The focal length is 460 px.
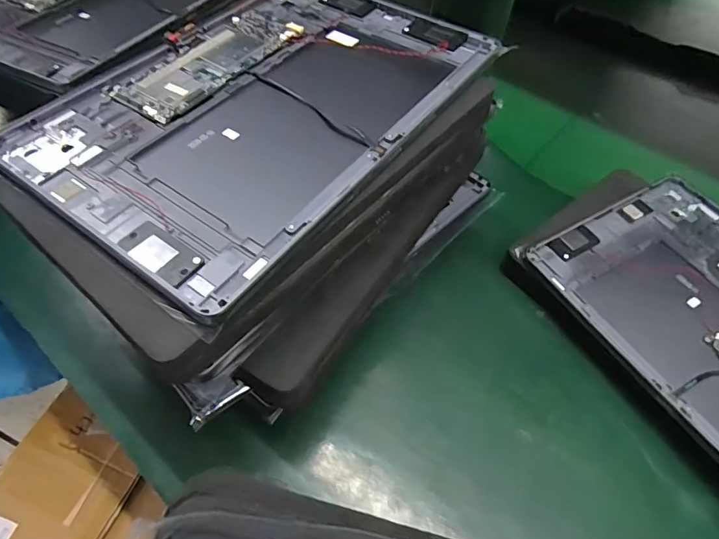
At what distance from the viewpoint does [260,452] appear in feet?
0.929

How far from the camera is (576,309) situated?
0.328 meters

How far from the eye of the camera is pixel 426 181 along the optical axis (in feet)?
0.937

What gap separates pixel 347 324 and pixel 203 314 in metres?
0.101

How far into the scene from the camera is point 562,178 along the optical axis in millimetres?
459

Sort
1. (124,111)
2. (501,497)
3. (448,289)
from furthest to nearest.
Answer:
(448,289) > (501,497) > (124,111)

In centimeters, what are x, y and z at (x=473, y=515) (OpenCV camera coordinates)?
(6.7, 14.6, 27.8)

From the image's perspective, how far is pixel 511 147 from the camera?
1.515 ft

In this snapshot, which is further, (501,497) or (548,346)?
(548,346)

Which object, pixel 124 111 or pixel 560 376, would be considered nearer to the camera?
pixel 124 111

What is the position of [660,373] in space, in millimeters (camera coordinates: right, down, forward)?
(188, 66, 304)

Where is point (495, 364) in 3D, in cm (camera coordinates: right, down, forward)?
(9.3, 6.6, 32.9)

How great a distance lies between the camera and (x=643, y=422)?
0.307 m

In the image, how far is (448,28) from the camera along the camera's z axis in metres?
0.312

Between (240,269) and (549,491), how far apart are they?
23.5 centimetres

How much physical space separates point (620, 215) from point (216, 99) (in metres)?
0.316

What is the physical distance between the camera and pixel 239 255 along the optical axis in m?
0.199

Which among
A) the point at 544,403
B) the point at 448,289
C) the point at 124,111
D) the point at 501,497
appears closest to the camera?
the point at 124,111

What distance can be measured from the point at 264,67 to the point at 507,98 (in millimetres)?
324

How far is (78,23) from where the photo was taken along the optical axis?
0.362m

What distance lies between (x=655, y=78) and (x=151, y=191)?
2.155 feet

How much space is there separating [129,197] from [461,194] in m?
0.225

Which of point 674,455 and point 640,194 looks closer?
point 674,455
